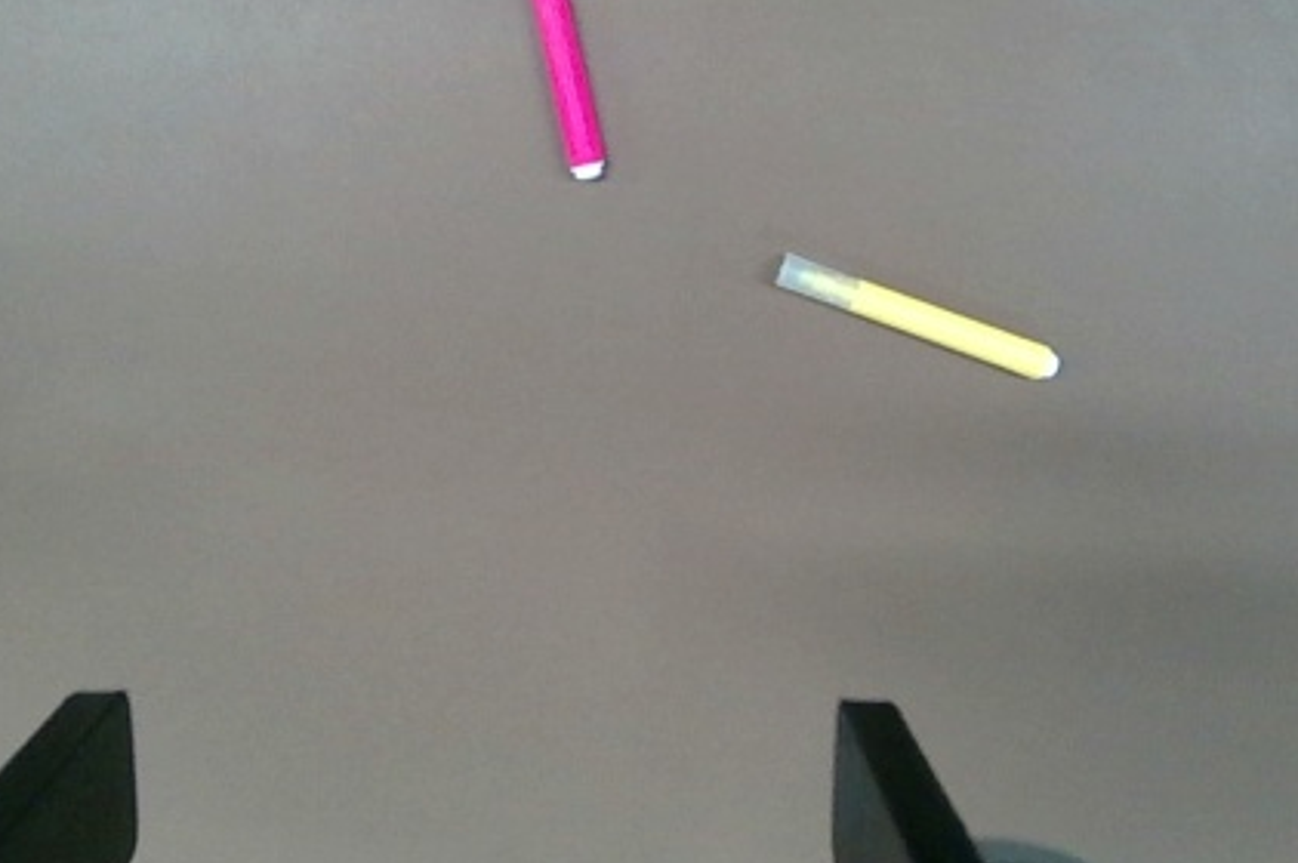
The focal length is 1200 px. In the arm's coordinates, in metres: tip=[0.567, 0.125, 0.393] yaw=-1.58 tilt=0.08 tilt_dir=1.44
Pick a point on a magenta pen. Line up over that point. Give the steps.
Magenta pen: at (581, 127)
Spot straight below the gripper: (615, 332)
Offset right in the picture ≈ -0.014 m
Offset up in the picture ≈ 0.094 m
Picture right, in the arm's axes = (cos(yaw), sin(yaw)) = (cos(-1.58), sin(-1.58)) = (-0.009, -1.000)
Picture up, in the arm's axes = (-sin(yaw), cos(yaw)) = (1.000, -0.009)
Move = offset right · picture right + offset up · picture up = -0.014 · (-0.009, -1.000) + 0.094 · (1.000, -0.009) = (0.094, 0.013) m
Goal = tip + move = (0.567, 0.125) + (0.094, 0.013) = (0.661, 0.138) m
Length of the move = √(0.094² + 0.013²) = 0.095 m
Lined up to begin with (within 0.02 m)? 0.095 ≥ 0.02, so no
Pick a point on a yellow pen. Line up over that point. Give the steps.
Yellow pen: at (812, 282)
Spot straight below the gripper: (615, 332)
Offset right in the picture ≈ 0.090 m
Offset up in the picture ≈ 0.024 m
Picture right, in the arm's axes = (cos(yaw), sin(yaw)) = (cos(-1.58), sin(-1.58)) = (-0.009, -1.000)
Picture up, in the arm's axes = (-sin(yaw), cos(yaw)) = (1.000, -0.009)
Move = offset right · picture right + offset up · picture up = 0.090 · (-0.009, -1.000) + 0.024 · (1.000, -0.009) = (0.023, -0.090) m
Goal = tip + move = (0.567, 0.125) + (0.023, -0.090) = (0.590, 0.035) m
Length of the move = √(0.023² + (-0.090)²) = 0.093 m
Lined up to begin with (within 0.02 m)? 0.093 ≥ 0.02, so no
